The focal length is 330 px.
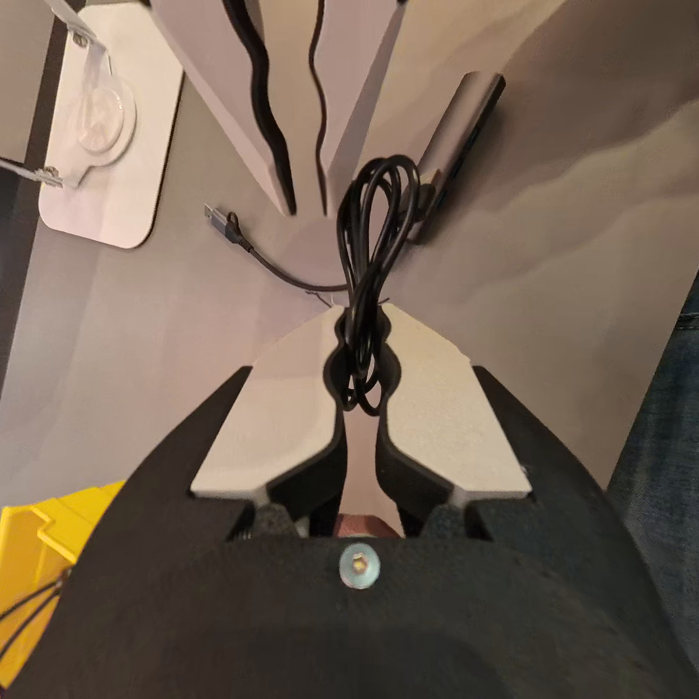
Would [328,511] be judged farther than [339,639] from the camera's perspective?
Yes

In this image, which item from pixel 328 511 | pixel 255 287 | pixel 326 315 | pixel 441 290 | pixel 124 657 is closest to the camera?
pixel 124 657

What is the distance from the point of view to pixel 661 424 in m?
0.20

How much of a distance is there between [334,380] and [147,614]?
0.06m

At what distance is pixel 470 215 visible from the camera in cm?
21.6

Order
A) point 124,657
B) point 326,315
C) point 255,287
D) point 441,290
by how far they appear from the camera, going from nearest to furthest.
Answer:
point 124,657
point 326,315
point 441,290
point 255,287

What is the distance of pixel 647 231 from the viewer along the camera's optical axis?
18.2 centimetres

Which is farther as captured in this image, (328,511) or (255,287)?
(255,287)

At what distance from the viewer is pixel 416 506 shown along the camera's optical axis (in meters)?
0.07

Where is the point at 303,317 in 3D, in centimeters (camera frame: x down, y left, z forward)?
(-2.6, 3.6, 26.4)

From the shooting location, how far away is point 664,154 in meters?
0.18

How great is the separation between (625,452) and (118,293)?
445 millimetres

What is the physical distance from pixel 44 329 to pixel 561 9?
1.755 ft

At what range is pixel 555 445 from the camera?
0.232 feet

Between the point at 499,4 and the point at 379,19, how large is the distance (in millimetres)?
208

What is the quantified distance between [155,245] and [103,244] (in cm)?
7.0

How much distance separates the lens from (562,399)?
0.662ft

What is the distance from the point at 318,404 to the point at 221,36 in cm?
9.9

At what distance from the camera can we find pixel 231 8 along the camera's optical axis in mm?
81

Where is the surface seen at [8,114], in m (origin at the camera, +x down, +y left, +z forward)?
(-0.274, 0.394, 0.390)

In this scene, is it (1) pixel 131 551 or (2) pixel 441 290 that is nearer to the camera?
(1) pixel 131 551

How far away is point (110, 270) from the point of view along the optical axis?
0.34m

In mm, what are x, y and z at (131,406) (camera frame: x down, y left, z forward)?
(54, 211, 334)
